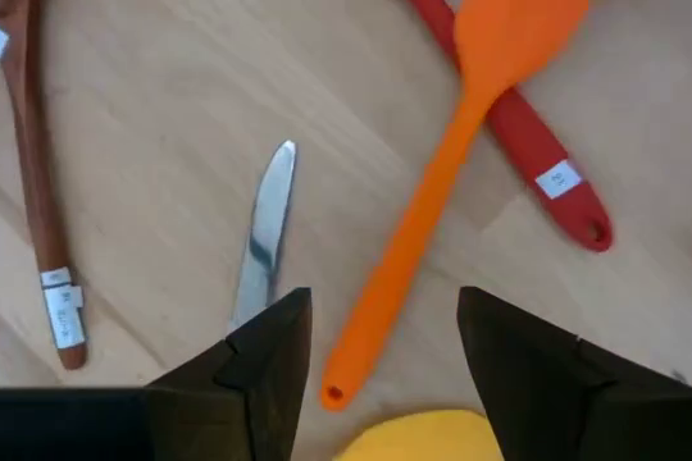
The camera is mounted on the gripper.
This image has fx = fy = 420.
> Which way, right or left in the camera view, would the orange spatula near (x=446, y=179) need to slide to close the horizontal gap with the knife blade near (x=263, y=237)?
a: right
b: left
b
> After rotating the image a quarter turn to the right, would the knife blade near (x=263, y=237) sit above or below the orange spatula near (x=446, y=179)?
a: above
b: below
a
